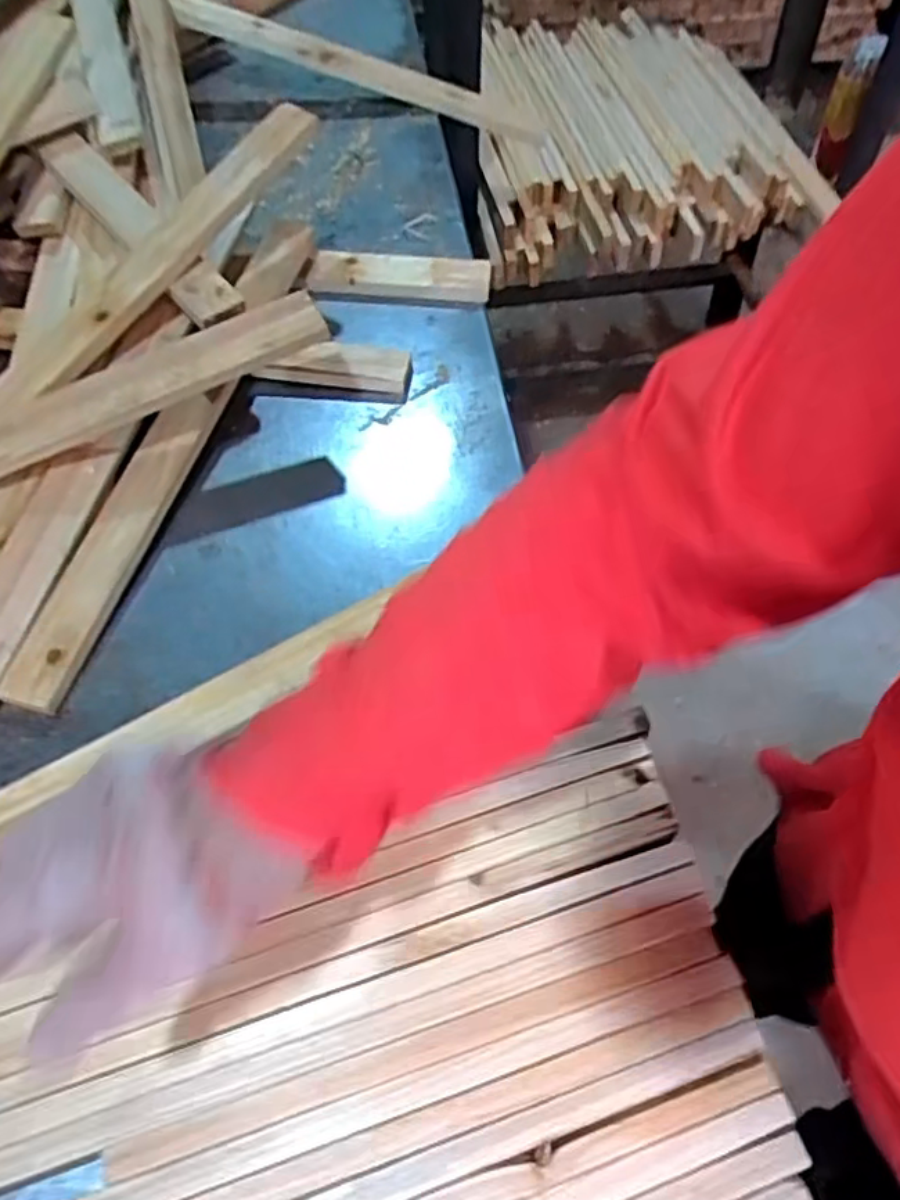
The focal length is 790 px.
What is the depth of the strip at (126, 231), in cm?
67.1
